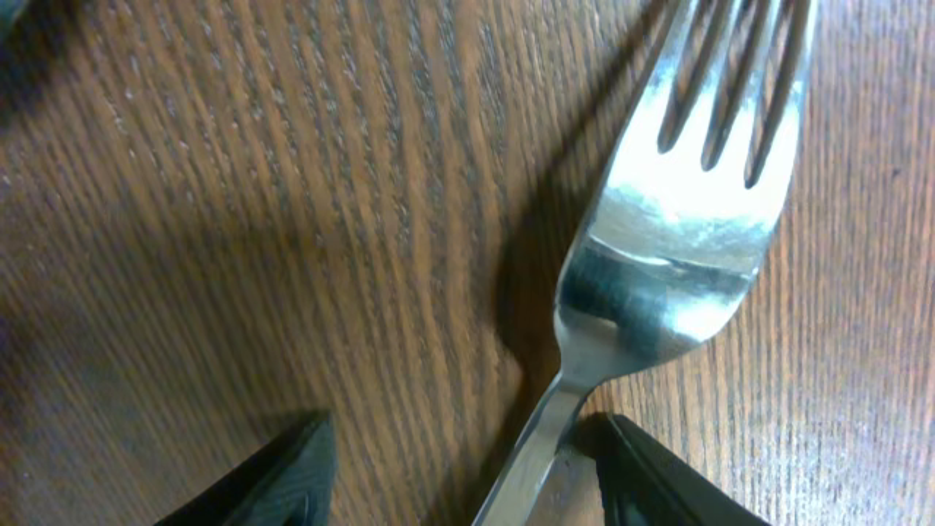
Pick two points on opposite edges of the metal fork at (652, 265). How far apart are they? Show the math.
Physical size ≈ 2.6 cm
Edge pixels: (577, 235), (739, 301)
Size in the image = √((739 - 577)² + (301 - 235)²) = 175 px
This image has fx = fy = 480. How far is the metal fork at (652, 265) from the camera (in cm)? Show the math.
Depth = focal length × physical size / size in the image = 480 × 2.6 / 175 = 7.1 cm
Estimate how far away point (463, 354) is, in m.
0.090
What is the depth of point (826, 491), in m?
0.101
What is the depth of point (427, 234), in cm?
8.3
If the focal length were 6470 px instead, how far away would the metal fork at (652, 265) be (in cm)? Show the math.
Depth = focal length × physical size / size in the image = 6470 × 2.6 / 175 = 96.1 cm
